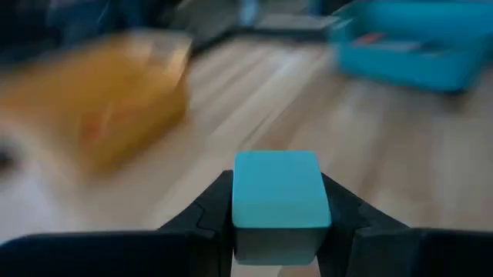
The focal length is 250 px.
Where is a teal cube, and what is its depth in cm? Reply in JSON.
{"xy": [279, 191], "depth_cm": 8.0}
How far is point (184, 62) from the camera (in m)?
0.304
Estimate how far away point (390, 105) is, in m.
0.304
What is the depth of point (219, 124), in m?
0.302
